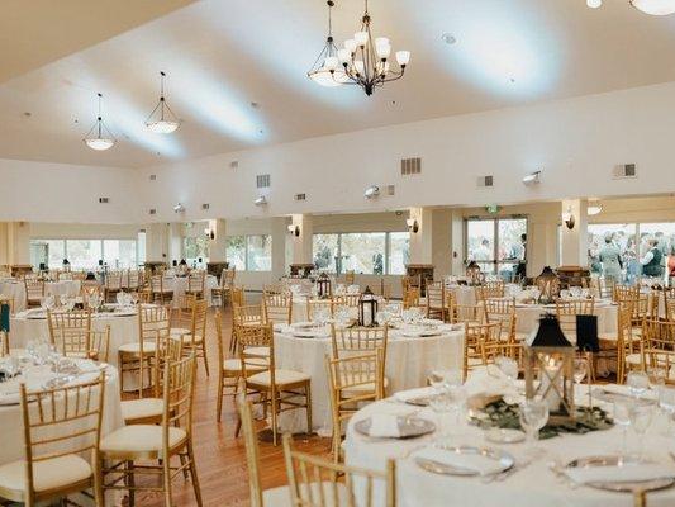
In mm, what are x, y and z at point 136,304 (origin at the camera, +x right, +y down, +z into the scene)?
(-2723, 694, 8612)

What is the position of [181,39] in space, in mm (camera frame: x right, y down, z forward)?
(-3032, -4153, 12394)

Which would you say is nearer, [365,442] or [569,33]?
[365,442]

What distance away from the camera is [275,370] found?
5571 mm

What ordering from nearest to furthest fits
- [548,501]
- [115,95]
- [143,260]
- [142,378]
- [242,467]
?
[548,501] < [242,467] < [142,378] < [115,95] < [143,260]

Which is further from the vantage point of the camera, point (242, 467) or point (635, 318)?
point (635, 318)

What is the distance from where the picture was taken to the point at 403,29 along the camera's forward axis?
10999mm

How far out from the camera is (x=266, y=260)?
22534mm

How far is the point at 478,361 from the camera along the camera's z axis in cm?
504

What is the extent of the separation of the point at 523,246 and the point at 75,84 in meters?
12.0

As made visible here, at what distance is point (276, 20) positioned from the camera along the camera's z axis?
1138 centimetres

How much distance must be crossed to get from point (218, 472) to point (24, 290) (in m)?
11.2

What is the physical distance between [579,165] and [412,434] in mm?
10915

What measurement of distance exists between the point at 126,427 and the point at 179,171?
58.3 feet

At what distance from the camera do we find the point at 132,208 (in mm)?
22101

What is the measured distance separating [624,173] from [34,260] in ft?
67.7

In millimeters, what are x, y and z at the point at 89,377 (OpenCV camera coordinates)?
(-1547, 770, 3970)

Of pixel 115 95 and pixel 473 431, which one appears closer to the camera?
pixel 473 431

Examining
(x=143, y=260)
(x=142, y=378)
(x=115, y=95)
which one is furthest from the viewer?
(x=143, y=260)

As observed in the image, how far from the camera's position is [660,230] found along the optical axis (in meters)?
15.8

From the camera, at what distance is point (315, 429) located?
546 centimetres

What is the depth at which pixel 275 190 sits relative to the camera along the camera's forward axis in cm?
1794

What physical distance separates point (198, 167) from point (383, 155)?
23.8 ft
